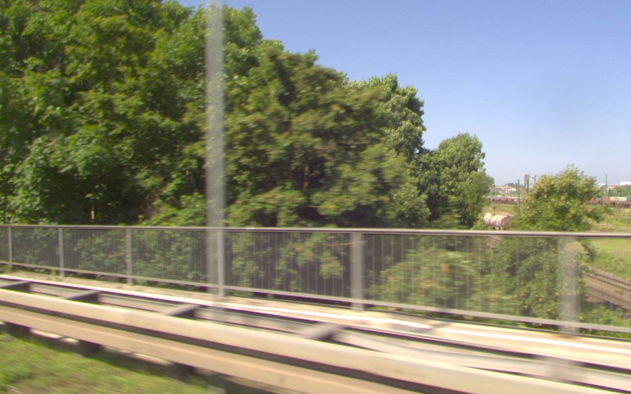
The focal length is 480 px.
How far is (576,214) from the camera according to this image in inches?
1136

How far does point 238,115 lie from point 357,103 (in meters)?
2.88

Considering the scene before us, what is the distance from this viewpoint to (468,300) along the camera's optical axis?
33.5ft

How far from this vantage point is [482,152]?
62.0 m

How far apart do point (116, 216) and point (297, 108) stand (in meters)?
7.56

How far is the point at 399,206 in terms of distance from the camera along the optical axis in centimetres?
2325

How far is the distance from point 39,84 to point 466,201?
168ft

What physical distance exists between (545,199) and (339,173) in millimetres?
25381

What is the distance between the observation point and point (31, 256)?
11.2 metres

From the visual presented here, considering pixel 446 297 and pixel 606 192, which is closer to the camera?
pixel 446 297

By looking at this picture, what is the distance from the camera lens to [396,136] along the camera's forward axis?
144ft

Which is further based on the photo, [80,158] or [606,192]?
[606,192]

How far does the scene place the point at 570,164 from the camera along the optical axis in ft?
108

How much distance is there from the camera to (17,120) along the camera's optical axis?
12.4 meters

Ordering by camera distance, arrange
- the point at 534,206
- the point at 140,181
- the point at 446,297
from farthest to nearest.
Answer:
the point at 534,206, the point at 140,181, the point at 446,297

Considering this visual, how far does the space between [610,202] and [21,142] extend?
3110cm

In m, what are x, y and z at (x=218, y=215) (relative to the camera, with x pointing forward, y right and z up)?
(3.29, -0.64, -0.12)

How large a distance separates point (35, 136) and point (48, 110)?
1.34m

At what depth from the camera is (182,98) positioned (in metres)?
15.1

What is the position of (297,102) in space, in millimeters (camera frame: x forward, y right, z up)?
(12806, -449, 2383)

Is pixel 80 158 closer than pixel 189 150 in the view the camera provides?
Yes

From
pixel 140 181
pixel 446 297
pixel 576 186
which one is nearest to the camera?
pixel 446 297

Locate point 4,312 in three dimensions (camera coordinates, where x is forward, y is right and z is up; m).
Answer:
(4.74, -2.88, -1.04)
